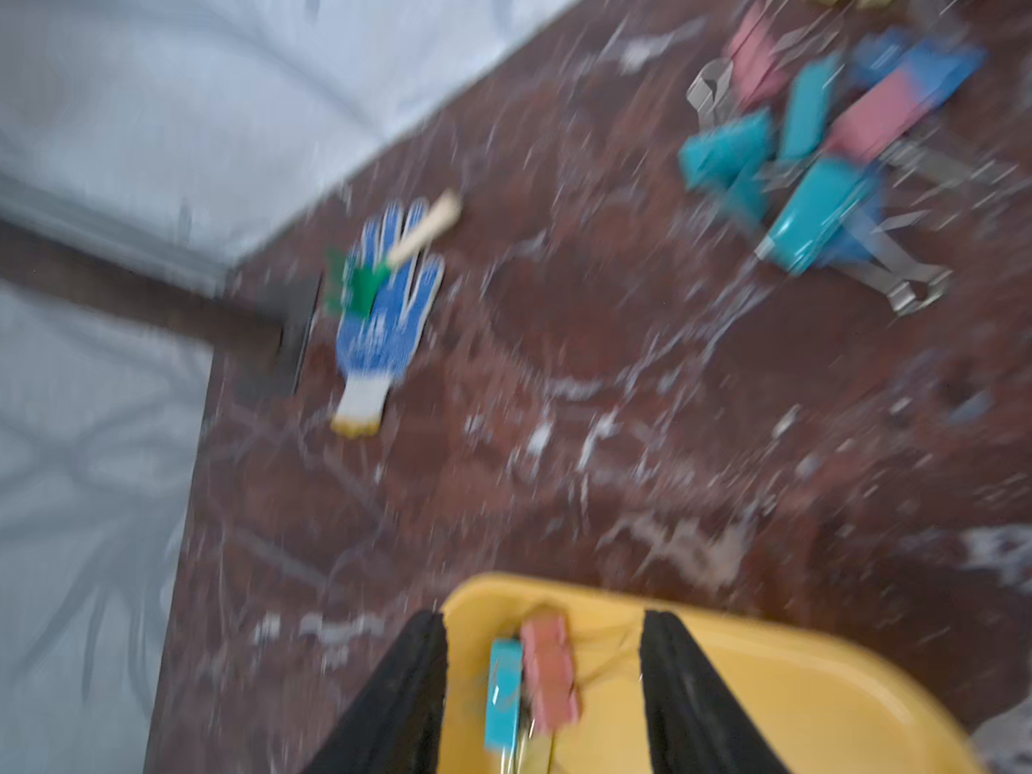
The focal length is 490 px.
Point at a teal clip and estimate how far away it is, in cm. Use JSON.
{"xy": [809, 101], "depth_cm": 26.9}
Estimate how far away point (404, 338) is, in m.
0.45
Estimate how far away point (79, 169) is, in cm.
61.1
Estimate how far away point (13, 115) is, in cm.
54.1
